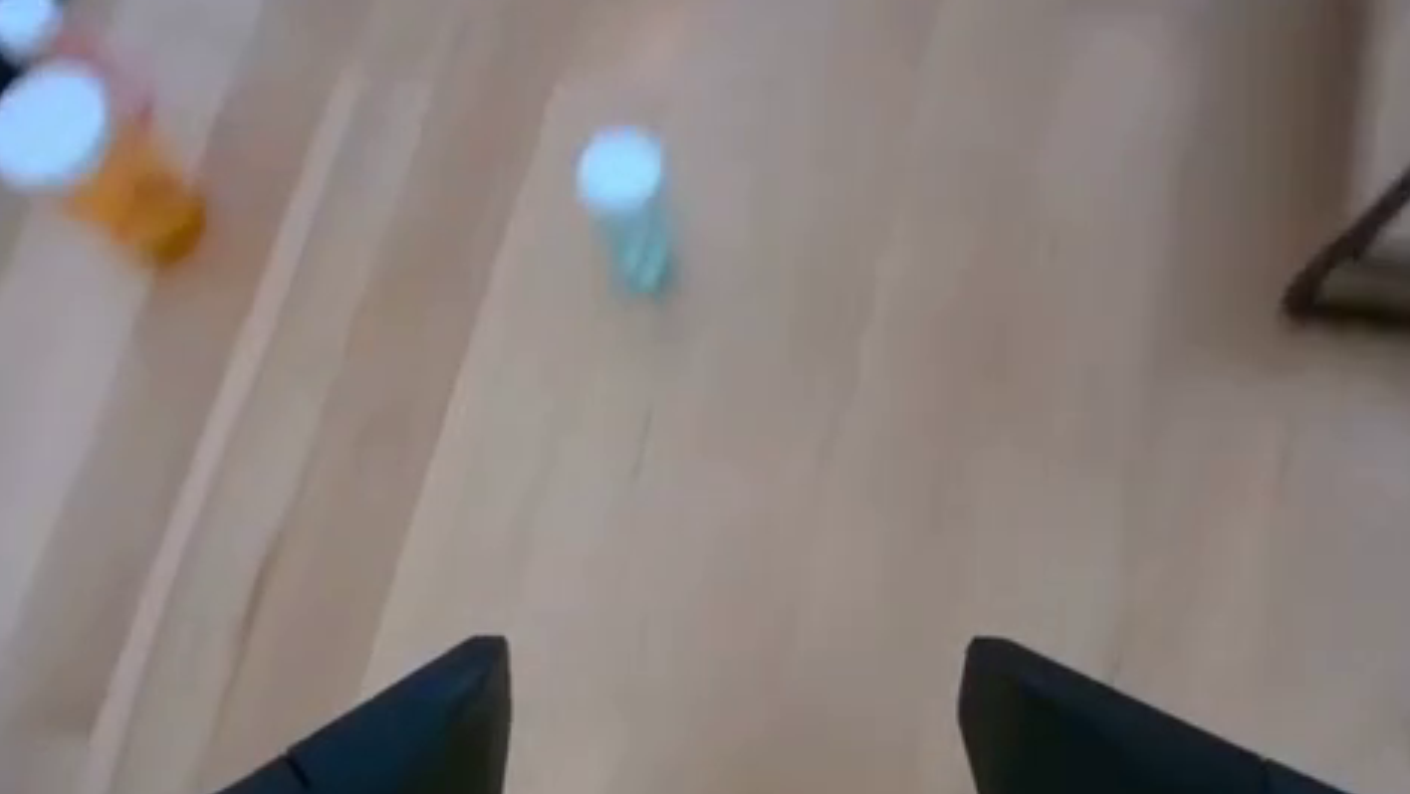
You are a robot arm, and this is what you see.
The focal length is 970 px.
With the gripper opened to 11mm, will the small pale greenish bottle fit between the fingers? True or false?
False
i need the depth for the cap located at x=49, y=129
I need it in mm. No need to be exact.
334mm
Estimate the distance that separates the small pale greenish bottle located at x=619, y=165 and the cap located at x=49, y=129. I need it in mm. No need to be exact.
205mm
Tell me the distance from the viewpoint to the small pale greenish bottle. I need it in mm. No need to be exact.
300mm
